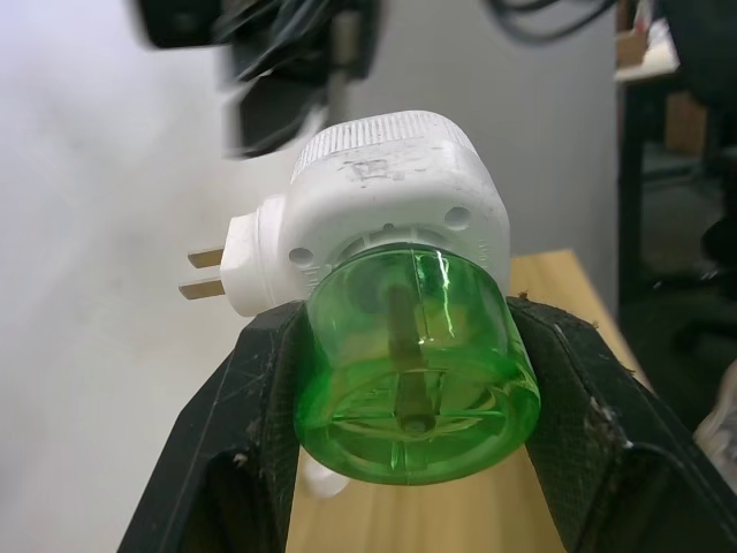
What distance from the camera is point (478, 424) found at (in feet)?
0.250

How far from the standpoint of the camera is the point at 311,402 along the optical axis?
2.88 inches

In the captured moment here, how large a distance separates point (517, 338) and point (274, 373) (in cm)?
4.1

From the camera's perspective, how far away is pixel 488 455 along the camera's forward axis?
0.260 feet

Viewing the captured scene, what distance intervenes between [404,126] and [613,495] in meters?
0.082

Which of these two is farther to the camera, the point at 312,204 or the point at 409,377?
the point at 312,204

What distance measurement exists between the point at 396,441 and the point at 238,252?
0.059 meters

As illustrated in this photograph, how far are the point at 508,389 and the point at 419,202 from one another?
0.128ft

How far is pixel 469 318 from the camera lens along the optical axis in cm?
7.3

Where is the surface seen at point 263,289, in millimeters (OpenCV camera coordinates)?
(-25, 3, 108)

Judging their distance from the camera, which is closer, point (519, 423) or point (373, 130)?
point (519, 423)

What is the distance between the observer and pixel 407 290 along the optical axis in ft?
0.252

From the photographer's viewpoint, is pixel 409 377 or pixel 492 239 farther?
pixel 492 239

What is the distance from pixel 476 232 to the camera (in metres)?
0.093

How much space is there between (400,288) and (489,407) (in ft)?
0.079

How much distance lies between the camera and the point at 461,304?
0.247 feet

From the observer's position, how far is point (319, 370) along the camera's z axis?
0.074 metres

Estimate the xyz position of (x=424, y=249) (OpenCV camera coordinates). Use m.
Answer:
(0.011, -0.005, 0.085)

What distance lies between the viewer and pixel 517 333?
0.079 m

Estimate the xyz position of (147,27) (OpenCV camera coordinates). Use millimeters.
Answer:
(-87, -99, 178)

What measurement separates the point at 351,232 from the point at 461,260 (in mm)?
23
